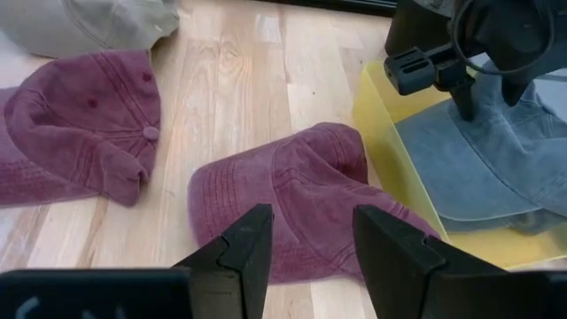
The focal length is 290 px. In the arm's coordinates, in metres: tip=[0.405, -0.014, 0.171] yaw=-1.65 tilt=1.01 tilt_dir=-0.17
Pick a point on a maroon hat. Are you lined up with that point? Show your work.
Maroon hat: at (80, 113)
Going straight down, the gripper lands at: (270, 303)
Error right in the picture ≈ -0.208 m
Error up in the picture ≈ 0.168 m
Picture right, in the arm's axes = (cos(yaw), sin(yaw)) = (cos(-1.65), sin(-1.65)) = (-0.079, -0.997)
Picture up, in the arm's axes = (-sin(yaw), cos(yaw)) = (0.997, -0.079)
Move = error right * picture right + error up * picture up = -0.208 * (-0.079, -0.997) + 0.168 * (0.997, -0.079) = (0.184, 0.194) m
New position = tip + move = (0.405, -0.014) + (0.184, 0.194) = (0.589, 0.180) m
Length of the move = sqrt(0.184^2 + 0.194^2) = 0.267 m
Lined up (within 0.02 m)? 0.267 >= 0.02, so no
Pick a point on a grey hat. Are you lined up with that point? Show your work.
Grey hat: at (491, 159)
Going straight down, the gripper lands at: (270, 303)
Error right in the picture ≈ 0.225 m
Error up in the picture ≈ 0.132 m
Picture right, in the arm's axes = (cos(yaw), sin(yaw)) = (cos(-1.65), sin(-1.65)) = (-0.079, -0.997)
Picture up, in the arm's axes = (-sin(yaw), cos(yaw)) = (0.997, -0.079)
Move = error right * picture right + error up * picture up = 0.225 * (-0.079, -0.997) + 0.132 * (0.997, -0.079) = (0.114, -0.235) m
New position = tip + move = (0.405, -0.014) + (0.114, -0.235) = (0.519, -0.249) m
Length of the move = sqrt(0.114^2 + (-0.235)^2) = 0.261 m
Lined up (within 0.02 m)? 0.261 >= 0.02, so no
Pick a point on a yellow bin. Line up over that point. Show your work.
Yellow bin: at (510, 249)
Going straight down, the gripper lands at: (270, 303)
Error right in the picture ≈ 0.262 m
Error up in the picture ≈ 0.059 m
Picture right, in the arm's axes = (cos(yaw), sin(yaw)) = (cos(-1.65), sin(-1.65)) = (-0.079, -0.997)
Picture up, in the arm's axes = (-sin(yaw), cos(yaw)) = (0.997, -0.079)
Move = error right * picture right + error up * picture up = 0.262 * (-0.079, -0.997) + 0.059 * (0.997, -0.079) = (0.038, -0.266) m
New position = tip + move = (0.405, -0.014) + (0.038, -0.266) = (0.443, -0.280) m
Length of the move = sqrt(0.038^2 + (-0.266)^2) = 0.269 m
Lined up before moving (within 0.02 m)? 0.269 >= 0.02, so no
